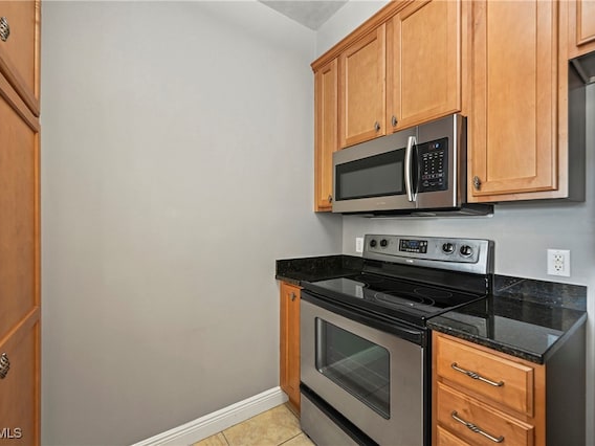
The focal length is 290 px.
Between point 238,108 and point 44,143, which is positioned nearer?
point 44,143

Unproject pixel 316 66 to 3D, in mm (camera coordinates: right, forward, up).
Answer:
(138, 2153, 1158)

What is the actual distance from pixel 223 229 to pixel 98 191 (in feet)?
2.28

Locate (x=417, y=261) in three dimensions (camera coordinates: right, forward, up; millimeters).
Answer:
(727, 1805, -233)

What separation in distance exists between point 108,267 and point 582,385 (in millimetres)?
2172

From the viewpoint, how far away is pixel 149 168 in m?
1.56

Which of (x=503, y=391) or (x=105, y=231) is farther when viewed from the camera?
(x=105, y=231)

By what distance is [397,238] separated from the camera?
1.96m

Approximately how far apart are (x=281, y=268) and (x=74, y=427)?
4.49 ft

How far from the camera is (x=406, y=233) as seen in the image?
6.43ft

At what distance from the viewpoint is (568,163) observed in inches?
43.4

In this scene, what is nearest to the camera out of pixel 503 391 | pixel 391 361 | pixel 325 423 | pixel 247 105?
pixel 503 391

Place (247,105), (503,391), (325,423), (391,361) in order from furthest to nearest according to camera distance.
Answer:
(247,105)
(325,423)
(391,361)
(503,391)

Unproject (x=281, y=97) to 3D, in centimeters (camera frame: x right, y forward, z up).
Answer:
(-12, 207, 90)

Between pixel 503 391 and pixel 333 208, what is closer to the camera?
pixel 503 391

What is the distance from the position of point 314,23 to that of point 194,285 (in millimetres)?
2106

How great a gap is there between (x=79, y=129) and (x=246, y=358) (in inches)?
64.6

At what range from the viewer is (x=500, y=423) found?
3.14 ft

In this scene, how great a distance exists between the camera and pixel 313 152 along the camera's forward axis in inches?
87.7

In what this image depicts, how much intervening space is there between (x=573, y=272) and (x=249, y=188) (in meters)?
1.68

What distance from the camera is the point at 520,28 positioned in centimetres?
117

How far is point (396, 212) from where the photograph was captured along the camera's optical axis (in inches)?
68.8

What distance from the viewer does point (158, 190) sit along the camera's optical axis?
1590 millimetres
